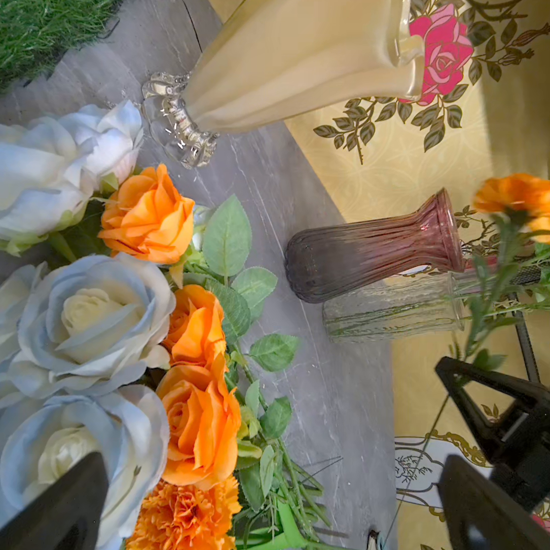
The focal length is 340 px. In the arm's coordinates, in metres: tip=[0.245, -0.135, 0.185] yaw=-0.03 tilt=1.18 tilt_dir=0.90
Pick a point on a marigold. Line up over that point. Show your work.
Marigold: at (179, 546)
Where the gripper would land: (7, 445)
Gap right in the picture ≈ 0.079 m
Gap up in the picture ≈ -0.053 m
Picture right, in the arm's axes = (cos(yaw), sin(yaw)) = (cos(-0.03), sin(-0.03)) = (1.000, -0.030)
Picture up, in the arm's axes = (-sin(yaw), cos(yaw)) = (0.030, 1.000)
Move = gap right × picture right + gap up × picture up = 0.079 × (1.000, -0.030) + (-0.053) × (0.030, 1.000) = (0.077, -0.055) m
Goal = tip + move = (0.245, -0.135) + (0.077, -0.055) = (0.322, -0.190) m
Distance to move = √(0.077² + (-0.055)²) = 0.095 m
Lined up already (within 0.02 m)? 0.095 ≥ 0.02, so no
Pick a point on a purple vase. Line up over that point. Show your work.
Purple vase: at (344, 256)
Where the gripper would land: (7, 445)
Gap right in the picture ≈ 0.308 m
Gap up in the picture ≈ 0.201 m
Picture right, in the arm's axes = (cos(yaw), sin(yaw)) = (cos(-0.03), sin(-0.03)) = (1.000, -0.030)
Picture up, in the arm's axes = (-sin(yaw), cos(yaw)) = (0.030, 1.000)
Move = gap right × picture right + gap up × picture up = 0.308 × (1.000, -0.030) + 0.201 × (0.030, 1.000) = (0.314, 0.192) m
Goal = tip + move = (0.245, -0.135) + (0.314, 0.192) = (0.559, 0.057) m
Distance to move = √(0.314² + 0.192²) = 0.368 m
Lined up already (within 0.02 m)? 0.368 ≥ 0.02, so no
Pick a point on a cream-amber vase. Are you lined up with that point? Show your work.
Cream-amber vase: at (310, 47)
Where the gripper would land: (7, 445)
Gap right in the picture ≈ 0.067 m
Gap up in the picture ≈ 0.239 m
Picture right, in the arm's axes = (cos(yaw), sin(yaw)) = (cos(-0.03), sin(-0.03)) = (1.000, -0.030)
Picture up, in the arm's axes = (-sin(yaw), cos(yaw)) = (0.030, 1.000)
Move = gap right × picture right + gap up × picture up = 0.067 × (1.000, -0.030) + 0.239 × (0.030, 1.000) = (0.074, 0.237) m
Goal = tip + move = (0.245, -0.135) + (0.074, 0.237) = (0.319, 0.102) m
Distance to move = √(0.074² + 0.237²) = 0.248 m
Lined up (within 0.02 m)? 0.248 ≥ 0.02, so no
